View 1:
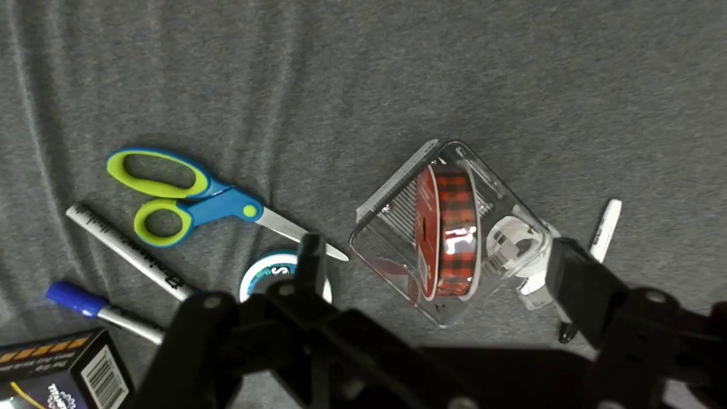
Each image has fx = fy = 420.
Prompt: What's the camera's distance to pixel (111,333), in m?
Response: Pixel (111,333) sits about 0.379 m away.

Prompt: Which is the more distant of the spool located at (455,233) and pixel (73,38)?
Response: Pixel (73,38) is further.

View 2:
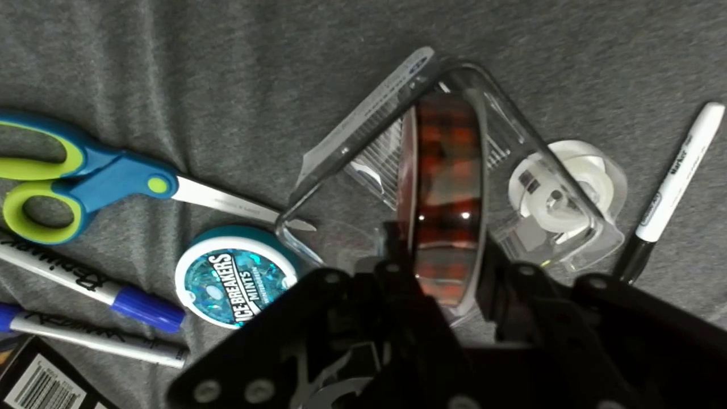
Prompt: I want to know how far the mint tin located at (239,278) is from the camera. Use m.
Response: Somewhere near 0.258 m.

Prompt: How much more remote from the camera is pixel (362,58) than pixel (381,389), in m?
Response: Pixel (362,58) is 0.122 m farther back.

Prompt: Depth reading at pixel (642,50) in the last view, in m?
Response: 0.211 m from the camera.

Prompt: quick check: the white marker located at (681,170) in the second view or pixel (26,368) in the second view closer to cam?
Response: That's the white marker located at (681,170) in the second view.

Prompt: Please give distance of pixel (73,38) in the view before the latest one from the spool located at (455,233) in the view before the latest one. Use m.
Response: roughly 0.304 m

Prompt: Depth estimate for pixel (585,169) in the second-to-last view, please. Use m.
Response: 0.346 m from the camera.

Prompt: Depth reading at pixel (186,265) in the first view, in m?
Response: I'd estimate 0.359 m.

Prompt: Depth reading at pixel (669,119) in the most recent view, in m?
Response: The camera is 0.233 m from pixel (669,119) in the most recent view.

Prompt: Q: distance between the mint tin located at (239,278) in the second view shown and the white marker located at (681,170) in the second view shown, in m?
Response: I'd say 0.269 m.

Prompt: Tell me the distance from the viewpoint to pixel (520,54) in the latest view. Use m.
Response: It's roughly 0.210 m from the lens.

